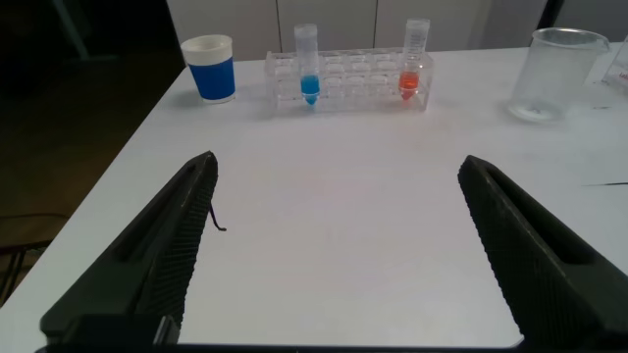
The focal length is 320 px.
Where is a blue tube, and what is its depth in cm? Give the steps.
Position in the image: (308, 68)
Opposite edges: (305, 24), (310, 106)
Span in pixels = sqrt((310 - 305)**2 + (106 - 24)**2) = 82 px
Physical span ~ 11.3 cm
Distance from the camera = focal length * physical span / span in pixels = 320 * 11.3 / 82 = 44.1 cm
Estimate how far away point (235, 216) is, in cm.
33.4
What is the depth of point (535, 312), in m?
0.07
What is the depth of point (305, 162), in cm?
39.7
